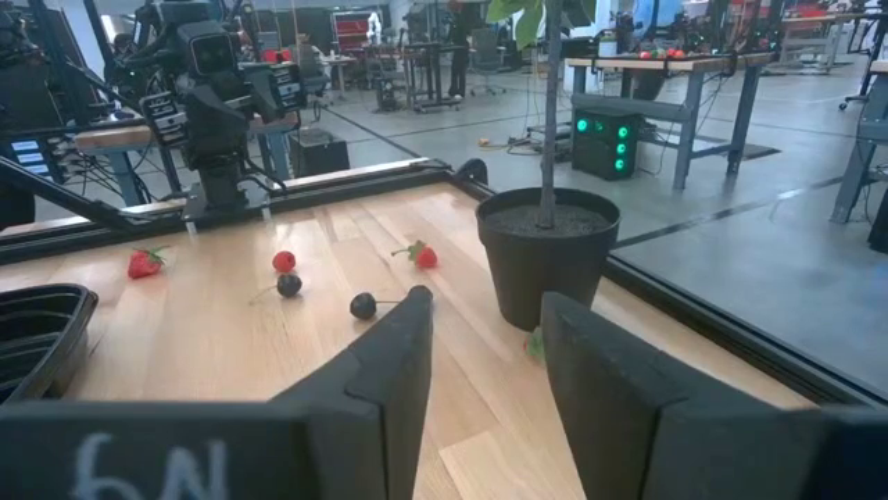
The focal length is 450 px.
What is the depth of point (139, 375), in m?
0.377
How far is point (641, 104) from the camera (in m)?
2.692
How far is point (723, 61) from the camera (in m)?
2.325
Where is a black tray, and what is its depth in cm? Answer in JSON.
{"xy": [45, 311], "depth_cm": 42.3}
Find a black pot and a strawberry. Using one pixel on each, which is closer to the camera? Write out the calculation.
Black pot: pixel (541, 263), depth ≈ 34.7 cm
Strawberry: pixel (146, 261), depth ≈ 54.8 cm
Comparison: 34.7 < 54.8
Answer: black pot
